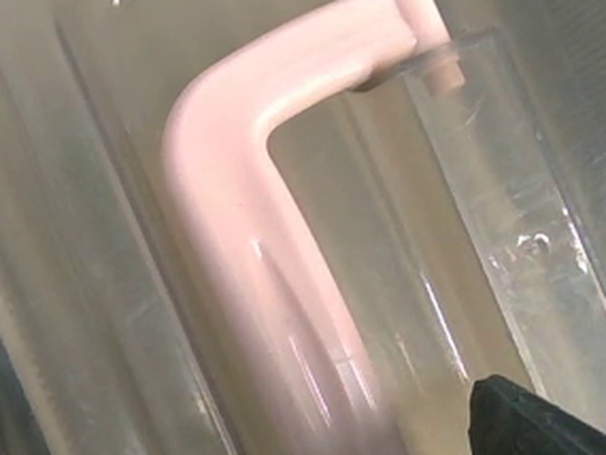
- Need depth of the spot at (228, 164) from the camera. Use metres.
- Somewhere near 0.132 metres.
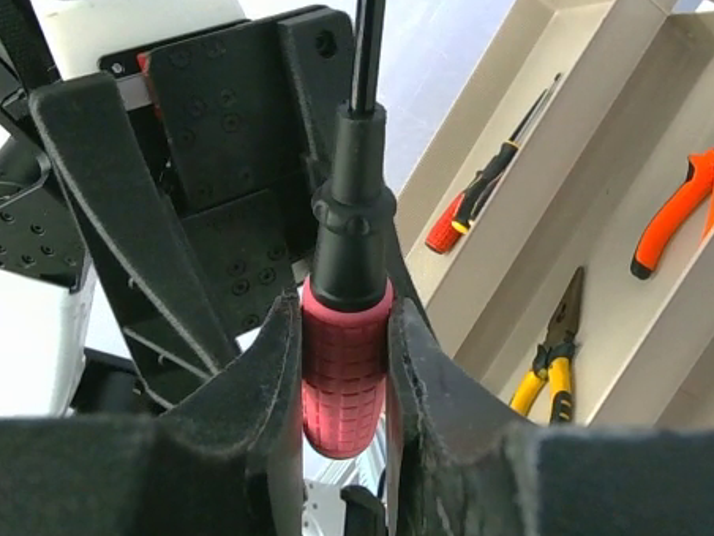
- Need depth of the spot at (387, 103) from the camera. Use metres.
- Somewhere near 0.755 metres.
